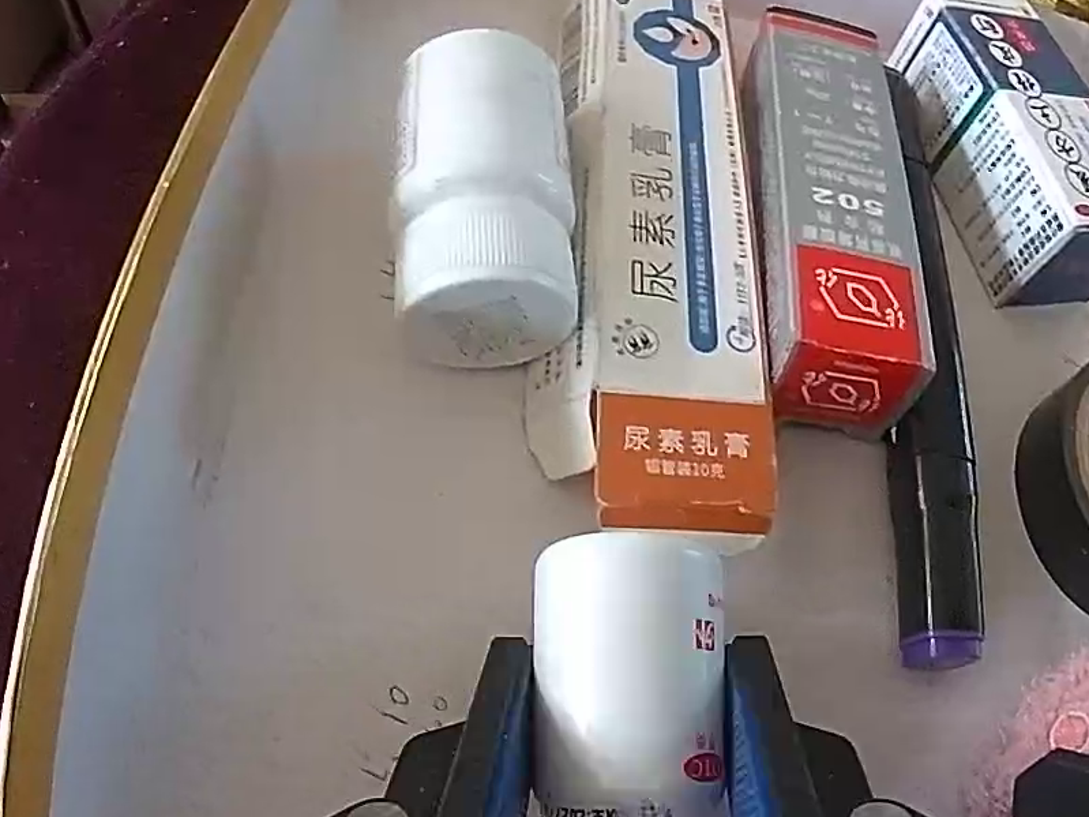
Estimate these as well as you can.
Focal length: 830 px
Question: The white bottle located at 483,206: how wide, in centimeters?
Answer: 2.9 centimeters

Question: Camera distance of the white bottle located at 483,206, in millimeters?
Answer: 125 millimeters

